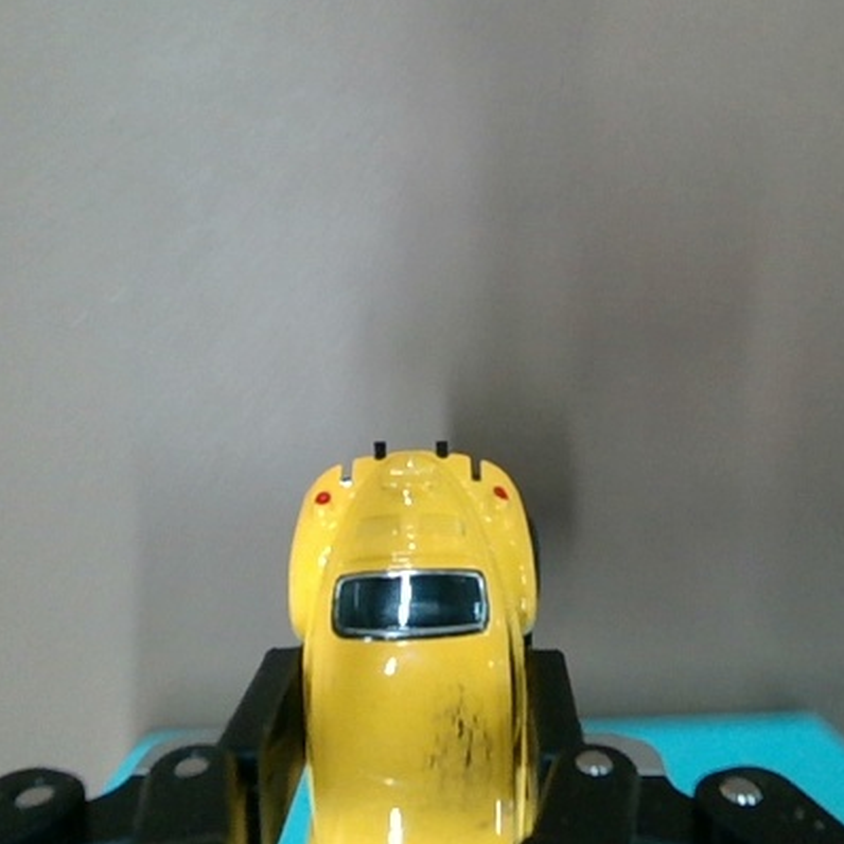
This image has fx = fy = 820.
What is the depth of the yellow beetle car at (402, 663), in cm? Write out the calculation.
Real span: about 3.8 cm
Endpoints: (304, 663), (524, 663)
Span in the image = 524 - 304 = 220 px
Distance from the camera = focal length * real span / span in the image = 820 * 3.8 / 220 = 14.2 cm
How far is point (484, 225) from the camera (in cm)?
31.4
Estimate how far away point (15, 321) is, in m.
0.30
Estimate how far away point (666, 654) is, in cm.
35.0
